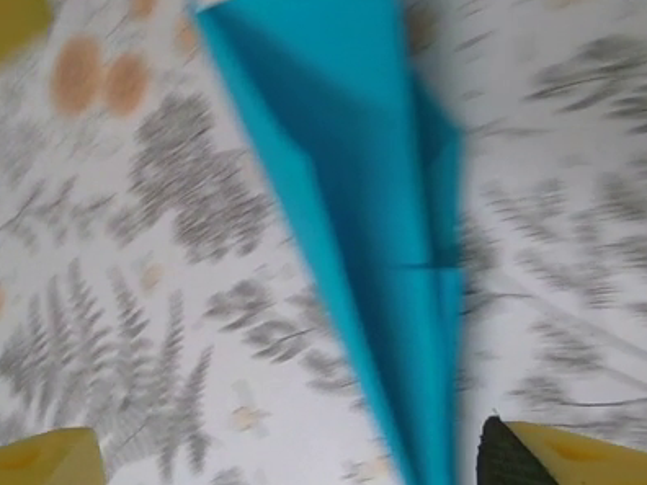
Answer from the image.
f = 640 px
Need the closer of pixel (x=489, y=284) and pixel (x=183, y=72) to the camera. pixel (x=489, y=284)
Which of pixel (x=507, y=258) and pixel (x=188, y=191) is the camera farther from? pixel (x=188, y=191)
Straight-line distance, pixel (x=507, y=258) to pixel (x=378, y=355)? Use cm. about 4.7 centimetres
In terms of depth, which comes first from the camera: pixel (x=53, y=330) or pixel (x=378, y=355)? pixel (x=378, y=355)
Checking: how far is pixel (x=639, y=482) from my camera right now? Use cm. about 7.4 centimetres
If you stretched a string from pixel (x=183, y=72) straight to pixel (x=53, y=330), how long would it be? Use cm. about 14.4 centimetres
